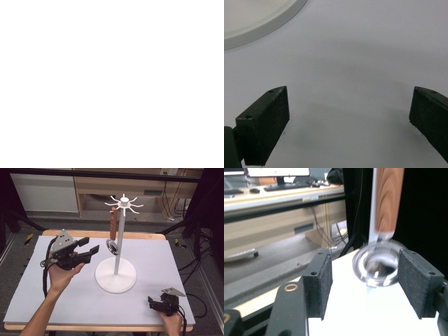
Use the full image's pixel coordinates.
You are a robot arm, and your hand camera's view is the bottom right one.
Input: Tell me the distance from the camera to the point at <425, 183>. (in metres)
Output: 0.97 meters.
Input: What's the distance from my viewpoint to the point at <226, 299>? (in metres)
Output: 1.31 meters.
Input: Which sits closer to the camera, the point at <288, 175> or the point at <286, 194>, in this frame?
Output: The point at <286, 194>.
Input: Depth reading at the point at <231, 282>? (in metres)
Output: 1.49 meters.
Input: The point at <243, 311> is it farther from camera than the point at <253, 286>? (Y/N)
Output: N.
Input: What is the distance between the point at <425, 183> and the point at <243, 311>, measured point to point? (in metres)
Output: 1.19 meters.
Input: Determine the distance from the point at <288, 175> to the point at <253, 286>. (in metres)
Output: 1.14 meters.
